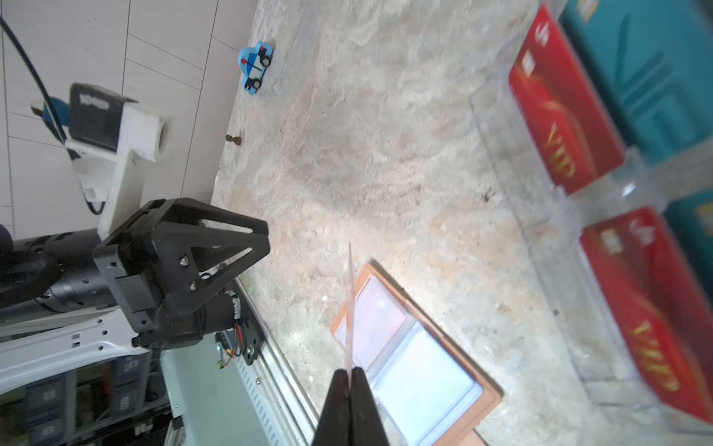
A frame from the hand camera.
How far does the camera sit from the point at x=232, y=306? Answer: about 45.5 cm
How far does the camera sit from the point at x=418, y=95? Answer: about 24.6 cm
How far does the camera sit from the point at x=631, y=94? Answer: about 10.5 cm
How far does the camera sit from the point at x=392, y=407? Answer: about 25.2 cm
How far does the camera sit from the point at x=400, y=115? Answer: about 25.9 cm
